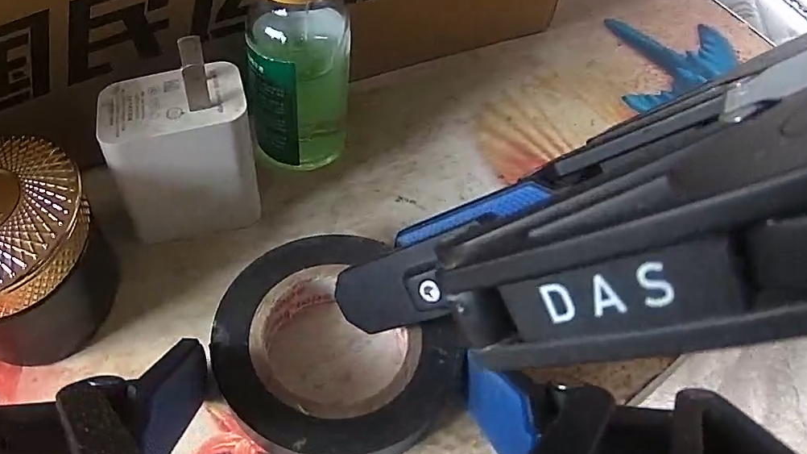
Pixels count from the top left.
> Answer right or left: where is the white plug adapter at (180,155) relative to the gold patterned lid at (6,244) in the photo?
right
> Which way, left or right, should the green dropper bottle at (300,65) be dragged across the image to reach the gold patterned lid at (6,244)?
left
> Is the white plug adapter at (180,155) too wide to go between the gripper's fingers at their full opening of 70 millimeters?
No
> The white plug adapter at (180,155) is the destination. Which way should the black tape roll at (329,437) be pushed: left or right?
left
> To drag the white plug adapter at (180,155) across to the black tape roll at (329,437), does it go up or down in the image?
down
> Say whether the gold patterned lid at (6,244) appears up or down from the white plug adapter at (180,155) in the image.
down
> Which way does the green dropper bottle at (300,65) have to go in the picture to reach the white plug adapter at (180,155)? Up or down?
down
